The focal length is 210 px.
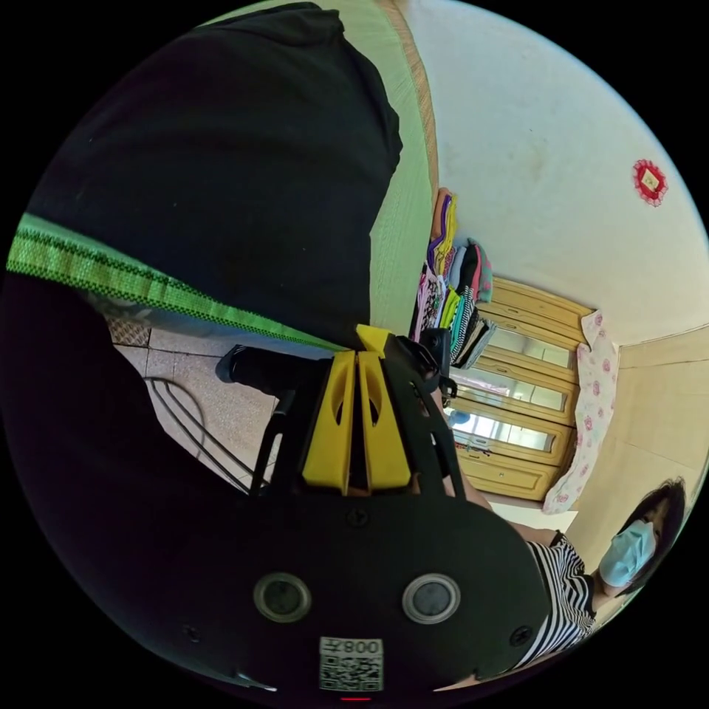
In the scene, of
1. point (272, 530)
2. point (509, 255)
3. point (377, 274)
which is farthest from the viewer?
point (509, 255)

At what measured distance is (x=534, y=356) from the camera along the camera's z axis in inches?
81.15

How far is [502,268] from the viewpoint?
2.04 metres

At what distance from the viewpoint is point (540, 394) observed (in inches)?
78.24

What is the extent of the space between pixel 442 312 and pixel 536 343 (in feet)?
6.40

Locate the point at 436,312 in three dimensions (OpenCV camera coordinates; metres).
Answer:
(0.503, -0.295, 1.234)

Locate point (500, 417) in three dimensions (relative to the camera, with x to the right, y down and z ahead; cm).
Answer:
(175.2, 70.6, 212.5)

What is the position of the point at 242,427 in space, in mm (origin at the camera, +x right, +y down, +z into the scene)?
(-783, 468, 1257)

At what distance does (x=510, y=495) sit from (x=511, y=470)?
43.4cm

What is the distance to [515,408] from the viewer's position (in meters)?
2.07

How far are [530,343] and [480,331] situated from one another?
3.310 ft

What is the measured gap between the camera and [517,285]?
210.2 centimetres

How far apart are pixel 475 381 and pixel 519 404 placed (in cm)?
66.1

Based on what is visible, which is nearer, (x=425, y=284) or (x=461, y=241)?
(x=425, y=284)

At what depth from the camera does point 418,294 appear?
1281mm

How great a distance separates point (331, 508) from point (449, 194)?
2003 millimetres

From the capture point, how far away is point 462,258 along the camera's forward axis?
1.83 m

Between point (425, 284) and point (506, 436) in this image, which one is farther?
point (506, 436)

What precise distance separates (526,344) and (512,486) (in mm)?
1895

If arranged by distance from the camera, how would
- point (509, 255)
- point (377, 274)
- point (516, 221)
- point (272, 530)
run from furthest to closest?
point (509, 255) > point (516, 221) > point (377, 274) > point (272, 530)

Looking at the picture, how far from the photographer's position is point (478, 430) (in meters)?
2.22

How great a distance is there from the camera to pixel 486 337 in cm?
183.1

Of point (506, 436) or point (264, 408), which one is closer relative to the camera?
point (264, 408)
